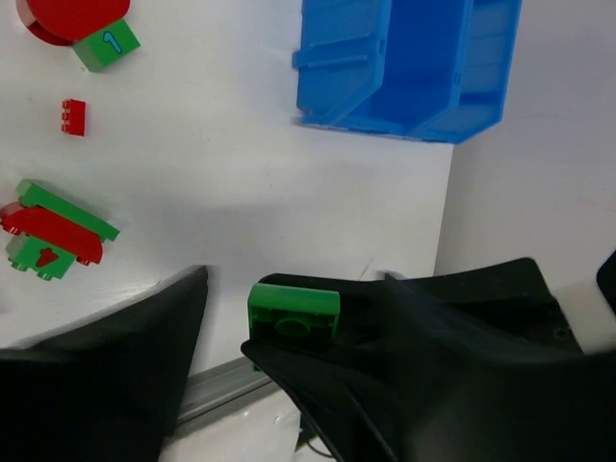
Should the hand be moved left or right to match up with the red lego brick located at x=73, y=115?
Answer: Left
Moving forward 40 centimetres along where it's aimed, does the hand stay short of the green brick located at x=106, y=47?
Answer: Nope
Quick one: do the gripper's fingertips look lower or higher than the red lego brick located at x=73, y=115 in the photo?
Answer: Lower
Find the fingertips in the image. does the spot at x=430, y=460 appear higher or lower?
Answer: Lower
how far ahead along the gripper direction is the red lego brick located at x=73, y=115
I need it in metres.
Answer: 0.142 metres
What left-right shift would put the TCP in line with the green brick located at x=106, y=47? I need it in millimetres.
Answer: Left 129 millimetres
